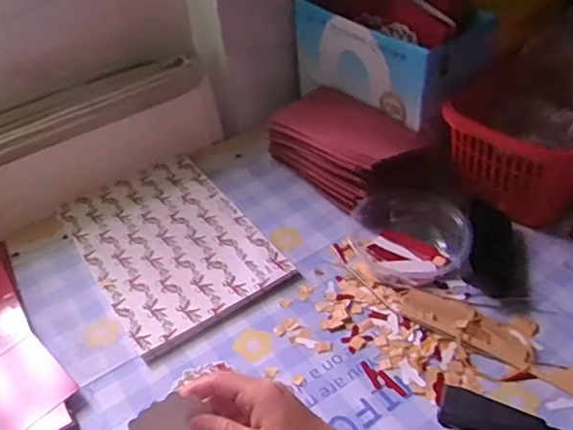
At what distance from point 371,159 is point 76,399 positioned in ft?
1.16

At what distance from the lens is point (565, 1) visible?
2.160 ft

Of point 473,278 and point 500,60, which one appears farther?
point 500,60

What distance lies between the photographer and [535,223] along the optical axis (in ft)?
1.99

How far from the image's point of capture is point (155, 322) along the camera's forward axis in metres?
0.54

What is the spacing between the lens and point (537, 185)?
569mm

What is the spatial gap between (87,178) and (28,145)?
0.512 feet

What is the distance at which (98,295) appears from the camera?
571 millimetres

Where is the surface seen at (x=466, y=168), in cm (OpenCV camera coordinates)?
(19.1, -5.0, 62.2)

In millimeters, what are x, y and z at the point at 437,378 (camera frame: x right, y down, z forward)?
(125, 135, 481)

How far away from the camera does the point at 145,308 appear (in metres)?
0.55

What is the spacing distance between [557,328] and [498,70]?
0.982 ft

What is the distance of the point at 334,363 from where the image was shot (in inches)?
19.84

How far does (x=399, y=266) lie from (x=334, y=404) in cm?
15.5

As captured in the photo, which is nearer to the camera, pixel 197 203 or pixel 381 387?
pixel 381 387

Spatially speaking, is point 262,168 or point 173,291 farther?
point 262,168

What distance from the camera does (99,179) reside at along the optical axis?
2.588 ft

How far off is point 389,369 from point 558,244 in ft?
0.75

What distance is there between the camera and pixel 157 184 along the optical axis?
69.7cm

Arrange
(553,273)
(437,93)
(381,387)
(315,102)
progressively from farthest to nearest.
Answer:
(315,102)
(437,93)
(553,273)
(381,387)

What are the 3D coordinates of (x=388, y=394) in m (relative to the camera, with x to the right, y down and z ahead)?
(0.084, 0.148, 0.479)

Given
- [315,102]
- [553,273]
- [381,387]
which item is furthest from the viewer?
[315,102]

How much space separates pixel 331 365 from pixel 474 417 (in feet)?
0.43
